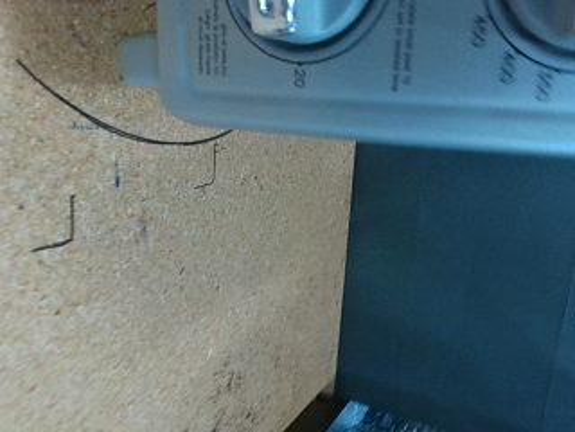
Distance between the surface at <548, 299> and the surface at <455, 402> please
approximately 5.2 inches
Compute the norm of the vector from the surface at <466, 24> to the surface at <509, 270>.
approximately 15.1 inches
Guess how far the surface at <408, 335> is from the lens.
approximately 20.4 inches
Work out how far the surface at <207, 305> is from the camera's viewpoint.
approximately 12.8 inches
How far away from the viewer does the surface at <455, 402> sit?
approximately 20.0 inches
